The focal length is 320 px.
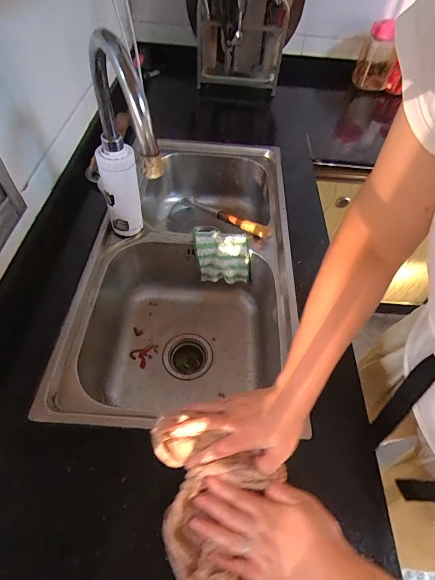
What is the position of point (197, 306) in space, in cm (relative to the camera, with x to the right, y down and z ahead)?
(-4.8, 4.0, 78.5)

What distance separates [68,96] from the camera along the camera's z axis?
0.681 meters

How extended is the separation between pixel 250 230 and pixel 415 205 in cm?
41.9

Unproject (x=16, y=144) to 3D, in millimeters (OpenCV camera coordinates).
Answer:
(-518, -374, 825)

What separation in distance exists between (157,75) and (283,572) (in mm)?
1303

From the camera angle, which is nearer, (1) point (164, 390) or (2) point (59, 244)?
(2) point (59, 244)

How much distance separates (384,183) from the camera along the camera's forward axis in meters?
0.311

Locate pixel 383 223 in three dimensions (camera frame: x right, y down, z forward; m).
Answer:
(0.168, -0.067, 0.325)

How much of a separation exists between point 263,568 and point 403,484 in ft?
0.851

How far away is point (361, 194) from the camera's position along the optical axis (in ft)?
1.150

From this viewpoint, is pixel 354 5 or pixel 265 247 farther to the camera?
pixel 354 5

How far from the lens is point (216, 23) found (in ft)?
3.025

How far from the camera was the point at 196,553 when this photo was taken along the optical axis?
0.359m

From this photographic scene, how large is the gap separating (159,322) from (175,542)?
473 millimetres

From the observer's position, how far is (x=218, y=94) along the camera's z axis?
3.400 feet

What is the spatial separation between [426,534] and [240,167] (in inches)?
34.08

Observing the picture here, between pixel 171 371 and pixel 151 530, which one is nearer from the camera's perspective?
pixel 151 530

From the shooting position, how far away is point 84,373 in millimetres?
651

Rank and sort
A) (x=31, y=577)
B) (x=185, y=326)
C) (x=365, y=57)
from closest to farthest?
(x=31, y=577) → (x=185, y=326) → (x=365, y=57)

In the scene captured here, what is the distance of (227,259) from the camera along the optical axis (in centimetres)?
68.9

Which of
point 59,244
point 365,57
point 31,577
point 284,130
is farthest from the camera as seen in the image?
point 284,130

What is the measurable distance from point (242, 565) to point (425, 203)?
0.417 metres

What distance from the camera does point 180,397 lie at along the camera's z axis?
0.684m
